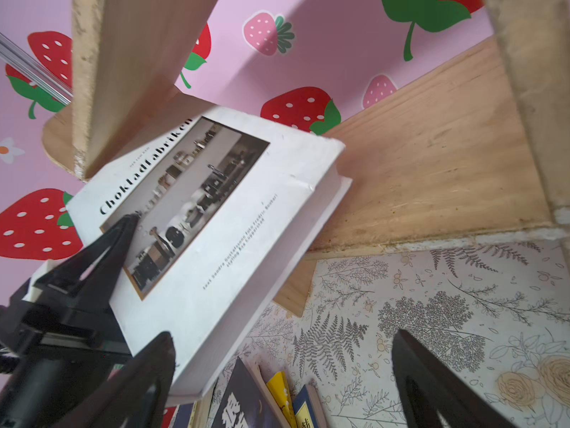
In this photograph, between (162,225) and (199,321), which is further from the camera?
(162,225)

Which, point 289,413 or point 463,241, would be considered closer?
point 463,241

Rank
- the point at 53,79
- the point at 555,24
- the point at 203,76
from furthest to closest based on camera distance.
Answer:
the point at 53,79 > the point at 203,76 > the point at 555,24

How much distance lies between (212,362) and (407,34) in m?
0.480

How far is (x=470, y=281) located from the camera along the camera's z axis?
31.5 cm

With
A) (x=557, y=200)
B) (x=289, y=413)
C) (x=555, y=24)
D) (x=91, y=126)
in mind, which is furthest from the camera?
(x=289, y=413)

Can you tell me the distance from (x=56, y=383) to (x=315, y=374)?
13.45 inches

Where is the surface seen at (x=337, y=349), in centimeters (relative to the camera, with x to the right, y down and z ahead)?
(8.6, 20.5, 39.4)

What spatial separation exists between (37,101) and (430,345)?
1.004 meters

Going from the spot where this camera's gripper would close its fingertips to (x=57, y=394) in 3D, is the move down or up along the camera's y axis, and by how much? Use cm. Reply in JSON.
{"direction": "down", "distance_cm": 6.2}

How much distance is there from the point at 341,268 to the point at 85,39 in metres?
0.460

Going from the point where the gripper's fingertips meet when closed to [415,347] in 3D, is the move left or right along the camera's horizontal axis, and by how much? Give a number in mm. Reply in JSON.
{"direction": "right", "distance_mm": 46}

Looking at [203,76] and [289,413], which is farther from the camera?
[203,76]

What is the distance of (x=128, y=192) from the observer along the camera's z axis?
9.34 inches

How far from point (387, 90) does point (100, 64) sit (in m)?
0.446

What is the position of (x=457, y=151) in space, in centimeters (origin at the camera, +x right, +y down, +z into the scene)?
(12.6, -4.3, 17.4)

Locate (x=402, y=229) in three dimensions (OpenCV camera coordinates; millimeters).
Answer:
(83, 10, 170)

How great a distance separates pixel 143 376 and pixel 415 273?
1.264 feet

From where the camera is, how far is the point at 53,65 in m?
0.617

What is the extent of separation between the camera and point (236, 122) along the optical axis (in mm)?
231

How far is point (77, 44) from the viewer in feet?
0.411

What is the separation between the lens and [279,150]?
7.52 inches

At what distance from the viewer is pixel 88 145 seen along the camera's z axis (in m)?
0.221

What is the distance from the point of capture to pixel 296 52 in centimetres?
44.0

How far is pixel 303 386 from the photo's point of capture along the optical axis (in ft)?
1.241

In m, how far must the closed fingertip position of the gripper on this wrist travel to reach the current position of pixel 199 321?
0.073

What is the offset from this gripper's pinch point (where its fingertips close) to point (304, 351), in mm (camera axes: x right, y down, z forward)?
(37, 183, 341)
